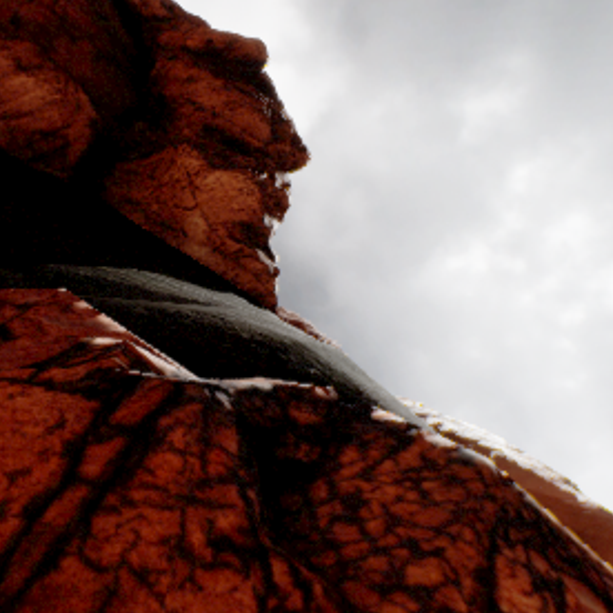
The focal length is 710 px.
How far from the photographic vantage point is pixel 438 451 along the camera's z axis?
16.2 feet

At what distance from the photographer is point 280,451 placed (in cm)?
470

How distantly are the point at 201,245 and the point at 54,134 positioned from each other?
443cm

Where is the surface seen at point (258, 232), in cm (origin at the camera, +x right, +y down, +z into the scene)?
(-119, -170, 1597)

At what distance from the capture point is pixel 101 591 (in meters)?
3.39

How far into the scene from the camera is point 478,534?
4.31 meters

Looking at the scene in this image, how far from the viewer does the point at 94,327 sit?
19.7 ft

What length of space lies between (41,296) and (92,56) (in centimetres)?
1328

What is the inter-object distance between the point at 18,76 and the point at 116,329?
11.9 meters

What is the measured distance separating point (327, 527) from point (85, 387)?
1.81m

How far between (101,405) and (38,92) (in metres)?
13.2

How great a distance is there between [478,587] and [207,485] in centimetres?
149

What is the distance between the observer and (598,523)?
346 inches

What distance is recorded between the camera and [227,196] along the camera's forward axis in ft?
51.4

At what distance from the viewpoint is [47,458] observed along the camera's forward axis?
162 inches

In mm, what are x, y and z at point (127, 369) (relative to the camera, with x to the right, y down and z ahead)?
(-1332, 453, 5057)

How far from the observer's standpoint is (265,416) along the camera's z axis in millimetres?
4864

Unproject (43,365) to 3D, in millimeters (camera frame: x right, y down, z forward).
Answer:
(-2049, 447, 5212)
